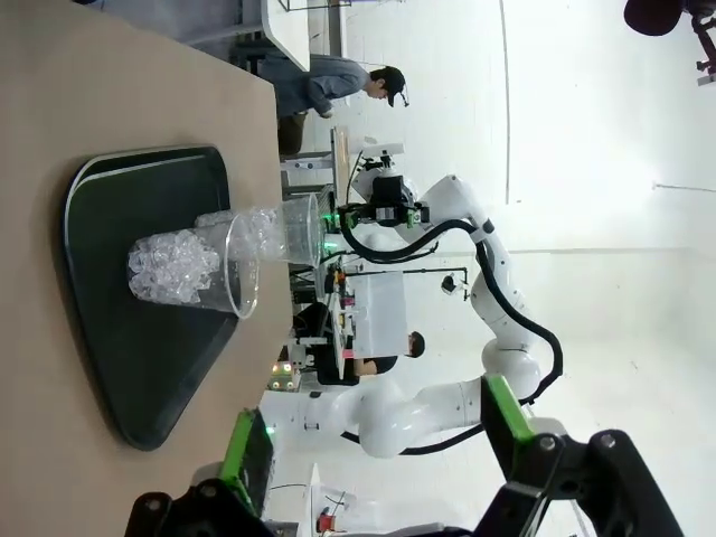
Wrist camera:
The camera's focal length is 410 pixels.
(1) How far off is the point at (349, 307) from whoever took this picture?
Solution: Approximately 9.3 feet.
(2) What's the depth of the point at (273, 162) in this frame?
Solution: Approximately 2.8 feet.
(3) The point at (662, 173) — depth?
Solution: Approximately 10.9 feet.
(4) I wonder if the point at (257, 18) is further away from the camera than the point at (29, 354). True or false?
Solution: True.
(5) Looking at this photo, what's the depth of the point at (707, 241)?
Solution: Approximately 10.7 feet.
